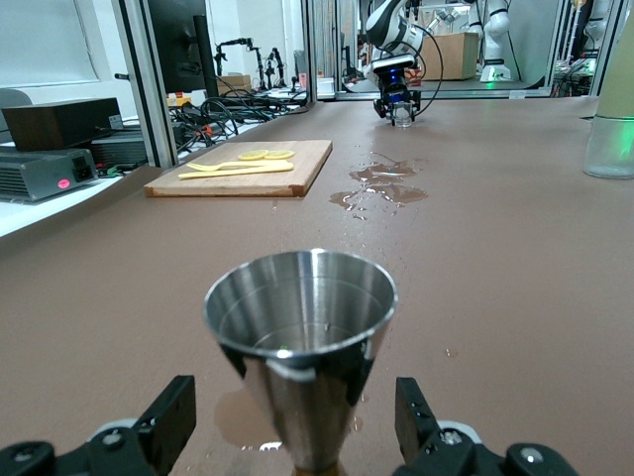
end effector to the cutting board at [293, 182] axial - 15 inches
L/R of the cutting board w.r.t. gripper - left
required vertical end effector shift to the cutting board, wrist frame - 4 inches up
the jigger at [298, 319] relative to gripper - 0 inches right, then 2 inches up, then 2 inches back
